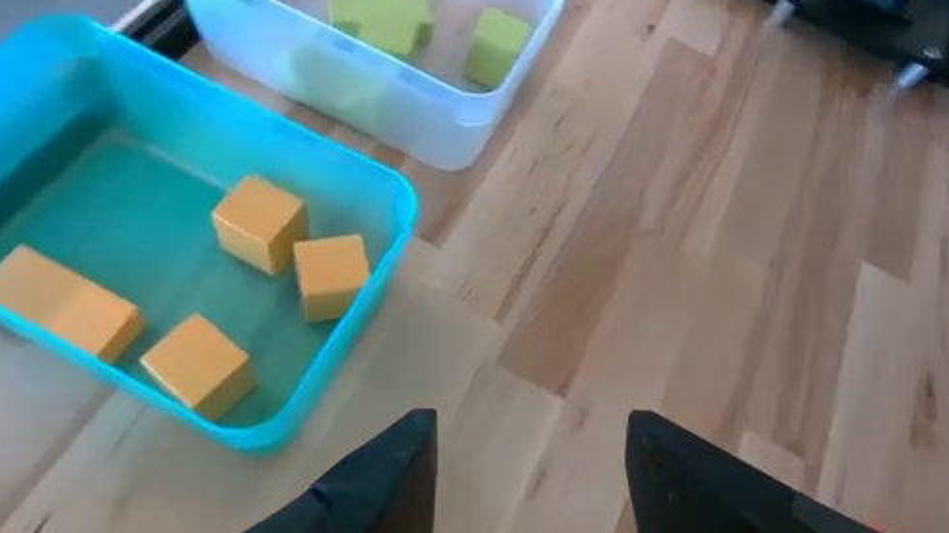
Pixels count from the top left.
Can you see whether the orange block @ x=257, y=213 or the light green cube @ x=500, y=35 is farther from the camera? light green cube
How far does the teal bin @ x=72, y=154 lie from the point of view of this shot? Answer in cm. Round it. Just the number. 31
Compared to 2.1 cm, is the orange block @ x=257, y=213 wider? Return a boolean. true
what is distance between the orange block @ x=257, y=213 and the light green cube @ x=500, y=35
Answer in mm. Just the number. 182
